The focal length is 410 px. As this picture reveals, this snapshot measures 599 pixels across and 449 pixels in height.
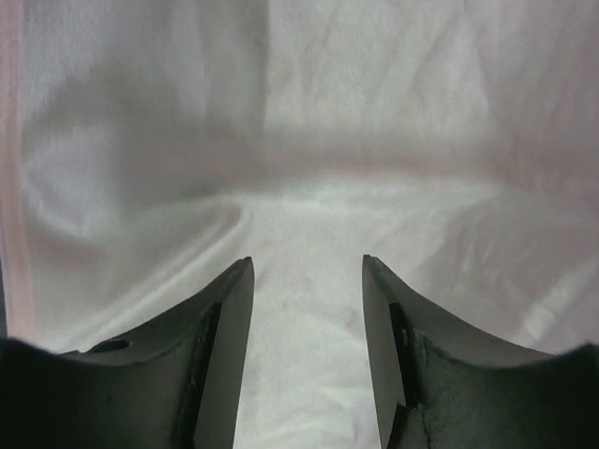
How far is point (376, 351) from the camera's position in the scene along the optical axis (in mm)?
124

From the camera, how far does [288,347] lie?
8.89 inches

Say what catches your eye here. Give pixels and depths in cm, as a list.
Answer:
- napkin (390, 88): 18.1 cm

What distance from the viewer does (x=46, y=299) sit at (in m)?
0.164

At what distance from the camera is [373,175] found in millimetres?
197

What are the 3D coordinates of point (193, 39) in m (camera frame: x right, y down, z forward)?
(-0.037, -0.065, 0.143)

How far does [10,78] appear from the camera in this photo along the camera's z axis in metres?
0.129

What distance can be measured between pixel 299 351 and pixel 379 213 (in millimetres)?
89

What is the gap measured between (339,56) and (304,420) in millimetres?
213

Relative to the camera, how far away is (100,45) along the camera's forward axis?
0.134 meters

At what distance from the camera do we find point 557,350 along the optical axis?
35.3 centimetres

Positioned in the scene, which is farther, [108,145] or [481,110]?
[481,110]

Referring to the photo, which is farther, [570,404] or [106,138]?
[106,138]

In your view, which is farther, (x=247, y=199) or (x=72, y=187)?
(x=247, y=199)

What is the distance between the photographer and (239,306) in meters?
0.123

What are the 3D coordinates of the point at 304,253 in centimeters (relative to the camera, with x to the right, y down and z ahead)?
(0.3, 1.4, 20.2)

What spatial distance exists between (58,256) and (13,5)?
0.085 m

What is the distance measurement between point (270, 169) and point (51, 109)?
8.1 centimetres
